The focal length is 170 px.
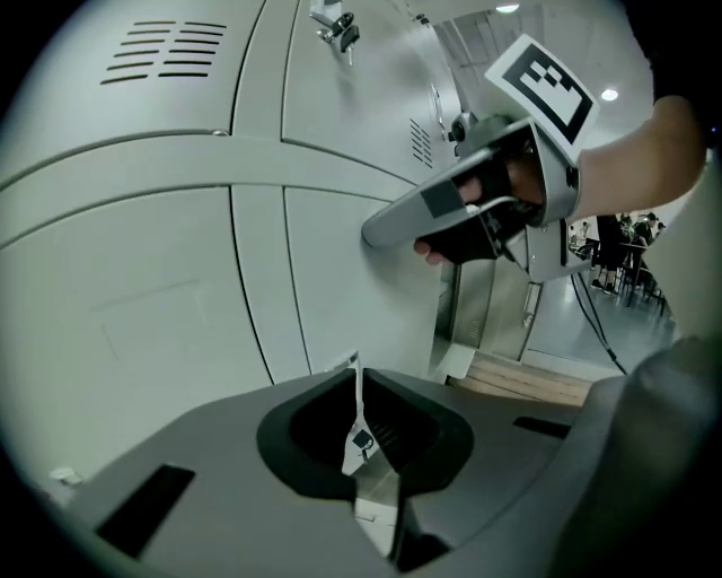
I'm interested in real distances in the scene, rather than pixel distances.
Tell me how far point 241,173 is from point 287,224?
42mm

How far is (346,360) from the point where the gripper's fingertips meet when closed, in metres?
0.07

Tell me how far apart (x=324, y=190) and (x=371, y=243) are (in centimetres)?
5.6

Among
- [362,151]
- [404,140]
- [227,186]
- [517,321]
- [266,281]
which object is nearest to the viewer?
[227,186]

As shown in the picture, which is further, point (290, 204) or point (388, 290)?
point (388, 290)

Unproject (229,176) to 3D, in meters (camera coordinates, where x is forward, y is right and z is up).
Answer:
(0.072, -0.075, 0.063)

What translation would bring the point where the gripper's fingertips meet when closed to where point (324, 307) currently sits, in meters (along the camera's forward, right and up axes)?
(0.030, -0.039, 0.037)

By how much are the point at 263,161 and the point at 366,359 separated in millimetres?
211

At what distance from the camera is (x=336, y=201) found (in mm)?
128

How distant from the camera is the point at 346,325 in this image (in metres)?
0.16

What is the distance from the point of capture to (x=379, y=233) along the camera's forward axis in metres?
0.12

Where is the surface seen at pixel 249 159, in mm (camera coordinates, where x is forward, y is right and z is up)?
(77, -67, 76)

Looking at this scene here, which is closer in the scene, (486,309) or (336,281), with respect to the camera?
(336,281)

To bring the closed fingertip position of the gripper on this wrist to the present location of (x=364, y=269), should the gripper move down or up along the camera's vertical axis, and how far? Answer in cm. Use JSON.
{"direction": "up", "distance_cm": 7.1}

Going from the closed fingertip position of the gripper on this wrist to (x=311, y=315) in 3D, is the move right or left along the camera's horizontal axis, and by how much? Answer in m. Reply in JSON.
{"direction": "left", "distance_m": 0.048}

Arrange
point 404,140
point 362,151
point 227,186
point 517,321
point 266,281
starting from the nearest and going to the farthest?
1. point 227,186
2. point 266,281
3. point 362,151
4. point 404,140
5. point 517,321

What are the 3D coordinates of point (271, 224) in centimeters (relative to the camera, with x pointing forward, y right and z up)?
(9.7, -5.7, 4.0)

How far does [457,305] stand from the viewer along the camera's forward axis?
0.57m

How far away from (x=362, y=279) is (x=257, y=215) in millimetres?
106

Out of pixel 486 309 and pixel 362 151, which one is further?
pixel 486 309

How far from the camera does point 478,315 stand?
52.3cm

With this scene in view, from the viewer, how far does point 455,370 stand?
24.58 inches

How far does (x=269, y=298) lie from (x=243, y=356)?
0.04 metres

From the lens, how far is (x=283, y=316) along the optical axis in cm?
11.5

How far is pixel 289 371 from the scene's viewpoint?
0.13 meters

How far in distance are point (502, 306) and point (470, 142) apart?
54.0 centimetres

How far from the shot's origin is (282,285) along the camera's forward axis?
11.1cm
